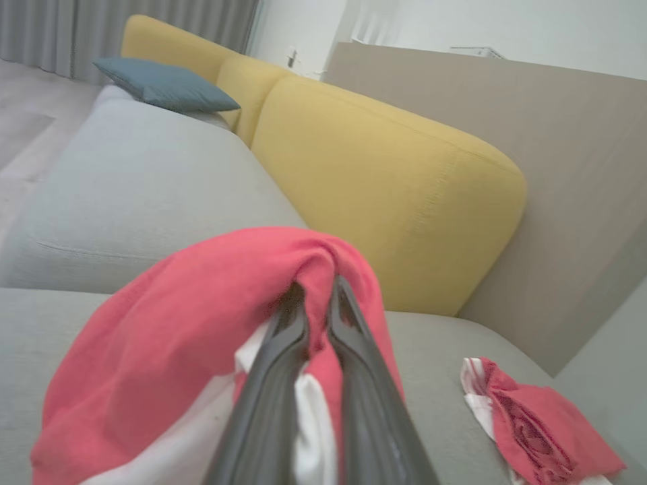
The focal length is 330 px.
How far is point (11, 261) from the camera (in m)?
0.433
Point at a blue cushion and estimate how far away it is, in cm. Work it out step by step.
Location: (164, 85)
Endpoints: (94, 64), (239, 107)
Size in pixels = √((239 − 94)² + (107 − 64)²) = 151 px
Real size ≈ 65.0 cm
Depth = focal length × real size / size in pixels = 330 × 65.0 / 151 = 142.1 cm
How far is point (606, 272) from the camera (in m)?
0.603
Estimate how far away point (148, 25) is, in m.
2.175
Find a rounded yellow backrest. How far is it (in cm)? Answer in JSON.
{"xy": [391, 182], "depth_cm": 65.5}
